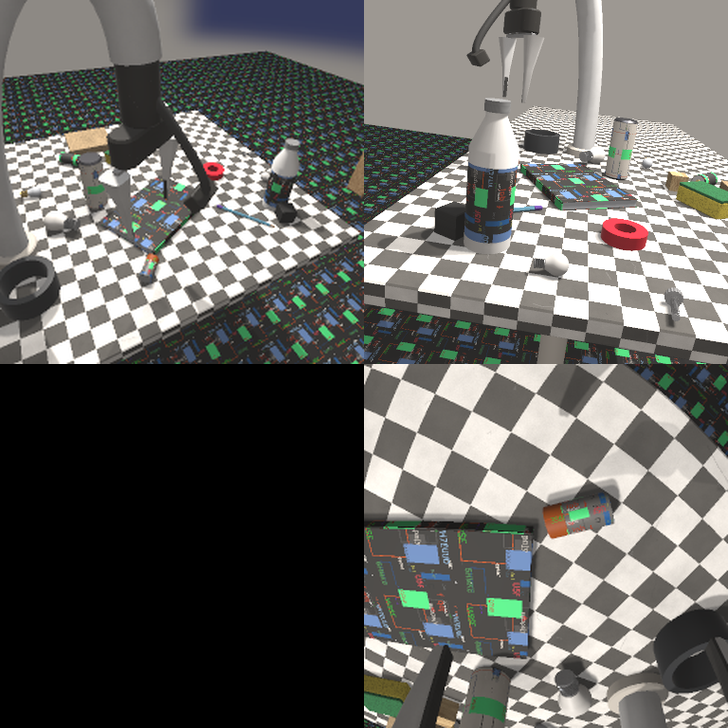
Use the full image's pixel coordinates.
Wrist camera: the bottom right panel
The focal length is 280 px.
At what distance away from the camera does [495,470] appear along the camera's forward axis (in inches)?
8.30

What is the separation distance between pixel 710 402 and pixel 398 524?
1.249 m

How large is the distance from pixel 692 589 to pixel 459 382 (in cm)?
28.2

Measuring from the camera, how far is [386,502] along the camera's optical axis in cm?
22.5

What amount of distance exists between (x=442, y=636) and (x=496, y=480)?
0.588 ft

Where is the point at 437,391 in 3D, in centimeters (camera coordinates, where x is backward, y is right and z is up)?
(-18.1, -8.3, 12.0)

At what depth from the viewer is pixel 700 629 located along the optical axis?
243mm

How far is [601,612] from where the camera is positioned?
0.274 metres

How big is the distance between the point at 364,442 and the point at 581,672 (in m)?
0.349

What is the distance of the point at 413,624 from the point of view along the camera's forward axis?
10.77 inches

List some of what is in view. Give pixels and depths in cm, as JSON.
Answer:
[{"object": "can", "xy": [482, 723], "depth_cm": 24.9}, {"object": "battery", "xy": [577, 515], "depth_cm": 20.0}, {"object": "book", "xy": [436, 582], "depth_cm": 24.5}, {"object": "block", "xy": [447, 712], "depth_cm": 35.5}, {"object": "bulb", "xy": [572, 693], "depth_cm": 29.4}]

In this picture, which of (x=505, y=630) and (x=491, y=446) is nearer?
(x=491, y=446)

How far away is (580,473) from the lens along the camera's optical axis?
21.0 centimetres

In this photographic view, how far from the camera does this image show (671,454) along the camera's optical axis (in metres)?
0.196

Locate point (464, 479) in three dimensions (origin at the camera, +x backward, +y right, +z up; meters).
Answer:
(-0.215, -0.065, 0.055)

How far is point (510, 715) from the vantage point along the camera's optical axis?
0.388m
